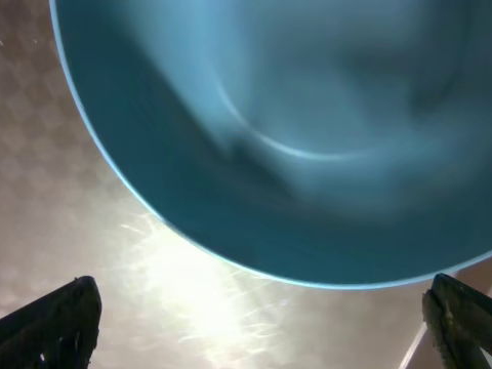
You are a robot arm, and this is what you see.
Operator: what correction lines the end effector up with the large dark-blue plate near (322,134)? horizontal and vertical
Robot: right by 3.1cm / up by 2.5cm
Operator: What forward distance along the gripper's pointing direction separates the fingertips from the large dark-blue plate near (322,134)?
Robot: 8.6cm
